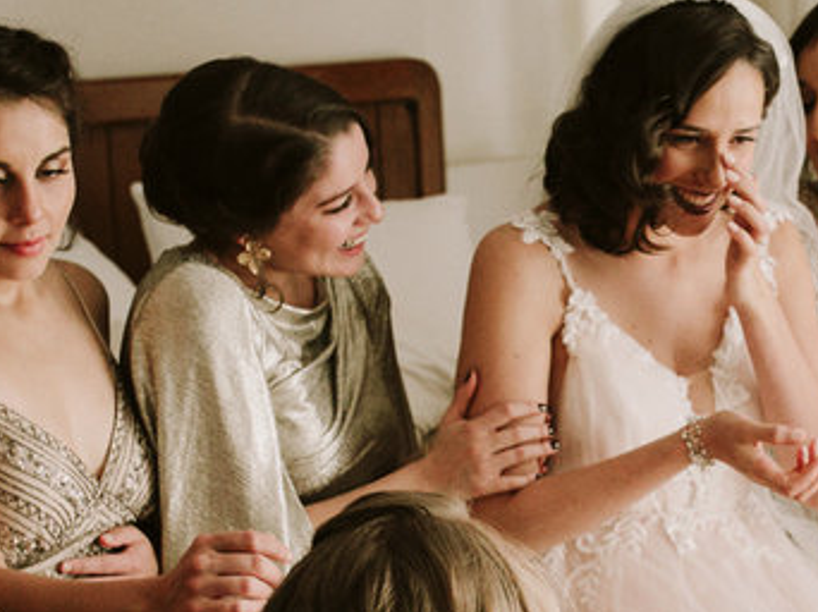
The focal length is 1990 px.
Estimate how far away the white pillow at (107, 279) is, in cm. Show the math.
Opposite edges: (61, 248), (120, 348)
Actual span ≈ 19.3 cm
Span in the image = √((120 - 61)² + (348 - 248)²) = 116 px
Depth = focal length · actual span / span in the image = 1990 · 19.3 / 116 = 331.1 cm
